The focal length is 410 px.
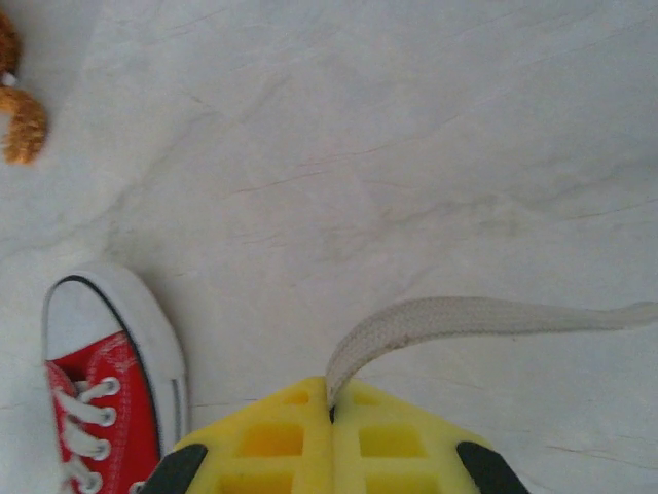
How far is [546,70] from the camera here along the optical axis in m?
0.18

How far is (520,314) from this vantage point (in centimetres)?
17.8

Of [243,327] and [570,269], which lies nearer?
[570,269]

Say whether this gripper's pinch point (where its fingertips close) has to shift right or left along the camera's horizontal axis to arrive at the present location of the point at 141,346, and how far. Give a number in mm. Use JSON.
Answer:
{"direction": "left", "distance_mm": 99}

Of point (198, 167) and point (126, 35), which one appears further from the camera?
point (126, 35)

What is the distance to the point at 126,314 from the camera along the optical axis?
0.22 meters

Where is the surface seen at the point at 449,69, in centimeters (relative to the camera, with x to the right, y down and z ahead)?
(6.3, -9.0, 20.2)

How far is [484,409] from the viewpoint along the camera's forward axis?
180 millimetres

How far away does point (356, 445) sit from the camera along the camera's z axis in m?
0.06

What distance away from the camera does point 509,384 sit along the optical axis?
0.581 ft

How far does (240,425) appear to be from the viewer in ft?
0.23

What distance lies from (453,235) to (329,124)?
9.2cm

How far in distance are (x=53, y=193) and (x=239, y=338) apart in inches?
7.97

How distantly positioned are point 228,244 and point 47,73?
24.0 centimetres

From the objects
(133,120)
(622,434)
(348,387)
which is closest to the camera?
(348,387)

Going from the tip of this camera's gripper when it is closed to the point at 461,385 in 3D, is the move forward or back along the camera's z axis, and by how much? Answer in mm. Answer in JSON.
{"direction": "forward", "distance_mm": 92}

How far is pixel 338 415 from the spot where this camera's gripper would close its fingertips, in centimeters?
2.1

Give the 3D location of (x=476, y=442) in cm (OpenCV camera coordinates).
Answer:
(2.4, 3.1, 6.4)

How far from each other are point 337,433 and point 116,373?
0.19 meters

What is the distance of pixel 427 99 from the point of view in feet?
0.67

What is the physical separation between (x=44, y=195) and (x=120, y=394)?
0.20 metres

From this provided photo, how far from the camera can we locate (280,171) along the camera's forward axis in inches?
9.23

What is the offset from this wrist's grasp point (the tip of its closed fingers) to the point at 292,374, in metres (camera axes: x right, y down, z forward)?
(-0.019, 0.033, 0.125)

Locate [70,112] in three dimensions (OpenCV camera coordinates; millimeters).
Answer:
(-200, -107, 315)

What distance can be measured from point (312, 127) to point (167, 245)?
12.0 centimetres

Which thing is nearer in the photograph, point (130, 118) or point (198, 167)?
point (198, 167)

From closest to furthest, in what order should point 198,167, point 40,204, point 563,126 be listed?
point 563,126 → point 198,167 → point 40,204
